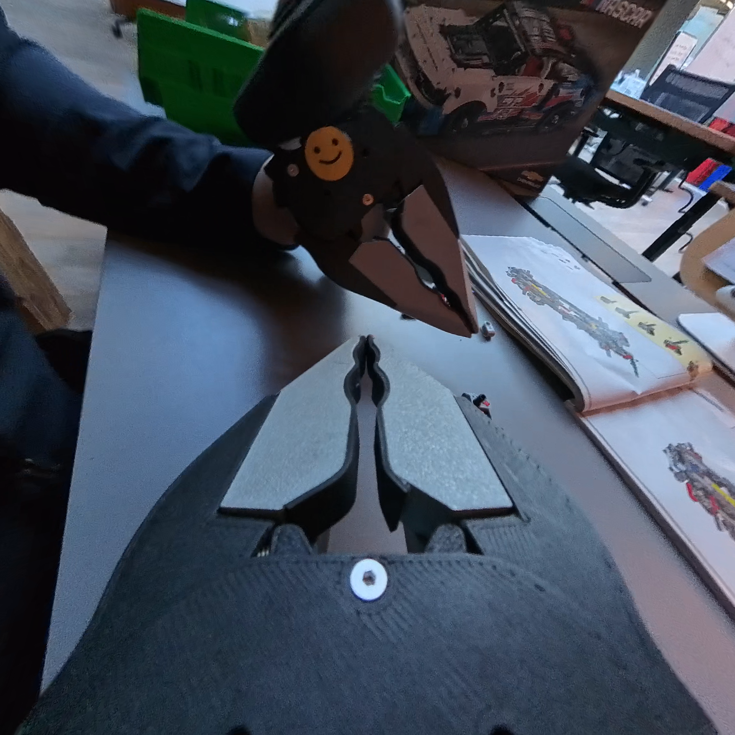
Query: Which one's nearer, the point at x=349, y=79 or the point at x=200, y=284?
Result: The point at x=349, y=79.
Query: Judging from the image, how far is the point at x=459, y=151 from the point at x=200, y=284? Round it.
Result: Around 23 inches.
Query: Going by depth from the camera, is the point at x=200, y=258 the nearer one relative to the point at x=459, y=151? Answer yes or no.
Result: Yes.
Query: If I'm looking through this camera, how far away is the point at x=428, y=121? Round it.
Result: Around 22 inches.
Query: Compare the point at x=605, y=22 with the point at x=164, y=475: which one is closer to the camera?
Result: The point at x=164, y=475.
